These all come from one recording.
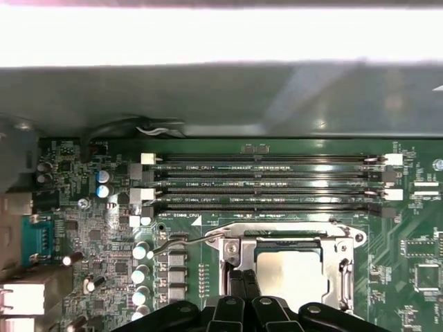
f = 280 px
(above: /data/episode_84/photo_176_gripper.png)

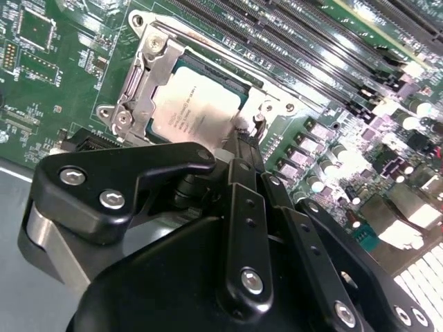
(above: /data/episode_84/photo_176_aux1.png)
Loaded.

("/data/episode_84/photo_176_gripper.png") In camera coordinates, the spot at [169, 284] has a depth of 17.1 cm.
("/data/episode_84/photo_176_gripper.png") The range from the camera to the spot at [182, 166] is 17.2 cm.
